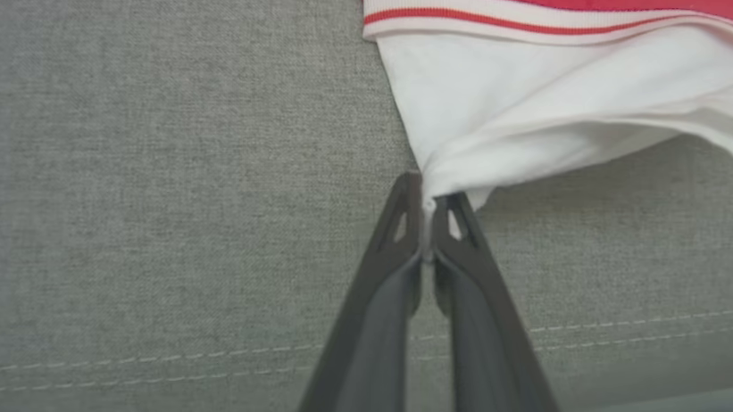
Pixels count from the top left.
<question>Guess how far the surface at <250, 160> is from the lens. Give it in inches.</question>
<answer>~5.8 inches</answer>
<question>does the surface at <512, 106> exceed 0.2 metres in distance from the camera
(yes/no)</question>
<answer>no</answer>
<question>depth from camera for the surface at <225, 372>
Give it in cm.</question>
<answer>~14.2 centimetres</answer>
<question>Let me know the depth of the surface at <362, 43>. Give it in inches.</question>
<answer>~6.1 inches</answer>
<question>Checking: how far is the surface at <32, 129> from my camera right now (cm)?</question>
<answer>~14.6 centimetres</answer>
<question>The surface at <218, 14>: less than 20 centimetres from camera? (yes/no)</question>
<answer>yes</answer>
